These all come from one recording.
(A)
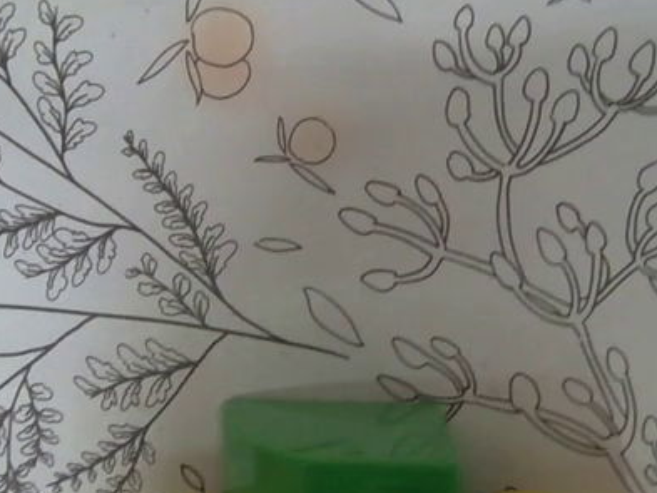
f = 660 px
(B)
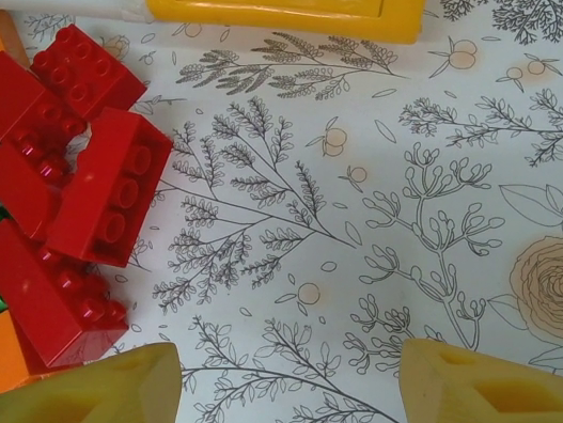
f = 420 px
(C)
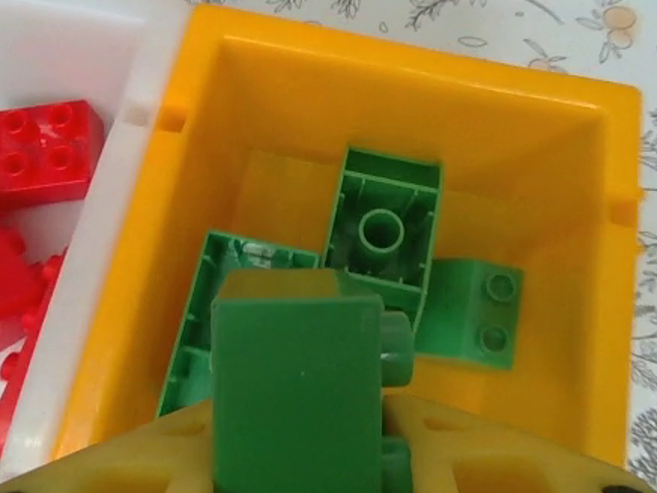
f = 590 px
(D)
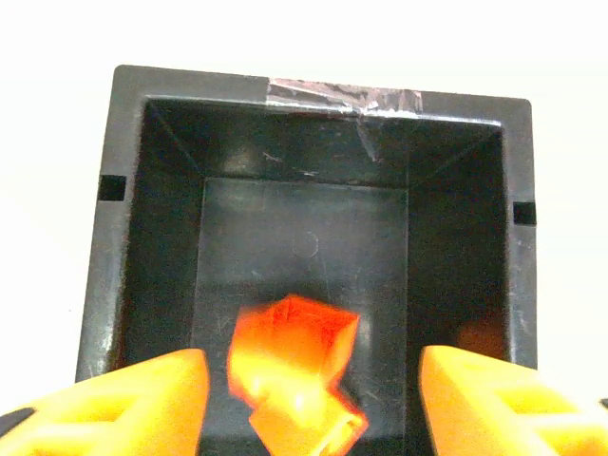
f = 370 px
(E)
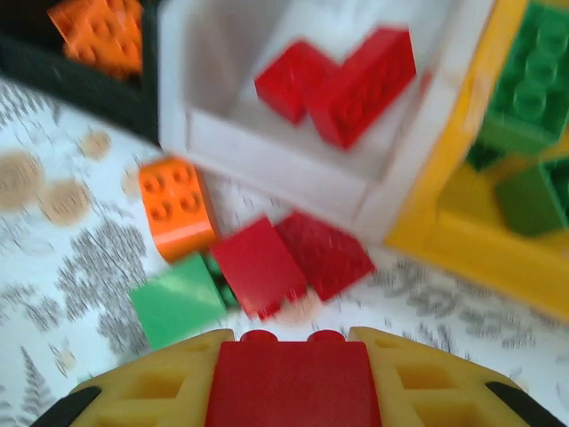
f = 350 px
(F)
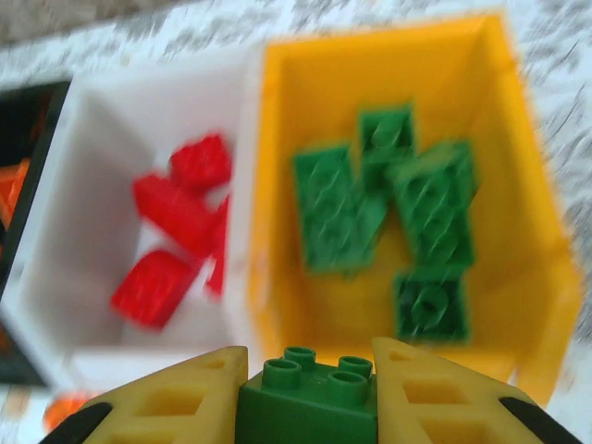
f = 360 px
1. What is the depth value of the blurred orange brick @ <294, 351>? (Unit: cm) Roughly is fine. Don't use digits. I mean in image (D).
thirteen centimetres
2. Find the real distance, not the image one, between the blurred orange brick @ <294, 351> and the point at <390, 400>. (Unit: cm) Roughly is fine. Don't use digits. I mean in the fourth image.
seven centimetres
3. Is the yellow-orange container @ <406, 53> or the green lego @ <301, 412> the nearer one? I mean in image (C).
the green lego
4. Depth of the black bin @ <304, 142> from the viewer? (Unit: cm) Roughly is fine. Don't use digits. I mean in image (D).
twelve centimetres
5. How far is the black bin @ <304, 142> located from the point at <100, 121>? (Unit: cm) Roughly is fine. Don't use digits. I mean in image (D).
eleven centimetres
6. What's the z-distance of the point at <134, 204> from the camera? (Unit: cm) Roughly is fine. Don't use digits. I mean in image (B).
nineteen centimetres
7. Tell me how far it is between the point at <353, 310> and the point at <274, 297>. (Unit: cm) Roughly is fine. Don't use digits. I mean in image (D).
four centimetres
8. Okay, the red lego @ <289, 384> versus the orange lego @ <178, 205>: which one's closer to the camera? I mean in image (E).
the red lego
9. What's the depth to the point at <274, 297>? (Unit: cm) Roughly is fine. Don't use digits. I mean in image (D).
seventeen centimetres
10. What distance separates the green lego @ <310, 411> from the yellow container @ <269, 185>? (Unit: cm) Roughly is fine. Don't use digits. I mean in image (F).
eleven centimetres
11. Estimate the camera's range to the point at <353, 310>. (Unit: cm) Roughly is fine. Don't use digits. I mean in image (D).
seventeen centimetres
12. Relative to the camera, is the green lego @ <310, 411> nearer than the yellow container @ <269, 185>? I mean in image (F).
yes
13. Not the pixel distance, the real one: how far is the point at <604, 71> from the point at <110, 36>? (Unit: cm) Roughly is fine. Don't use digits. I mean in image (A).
seven centimetres
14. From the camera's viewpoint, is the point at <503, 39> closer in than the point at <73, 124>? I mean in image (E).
yes
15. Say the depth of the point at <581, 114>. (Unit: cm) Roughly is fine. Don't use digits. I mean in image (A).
nine centimetres
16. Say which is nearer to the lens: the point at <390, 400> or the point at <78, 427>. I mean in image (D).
the point at <78, 427>
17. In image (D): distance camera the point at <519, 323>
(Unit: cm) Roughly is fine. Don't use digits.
ten centimetres
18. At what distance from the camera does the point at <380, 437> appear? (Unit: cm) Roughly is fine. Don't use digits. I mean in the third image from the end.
sixteen centimetres
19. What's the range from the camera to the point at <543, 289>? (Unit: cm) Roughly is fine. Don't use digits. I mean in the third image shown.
seventeen centimetres
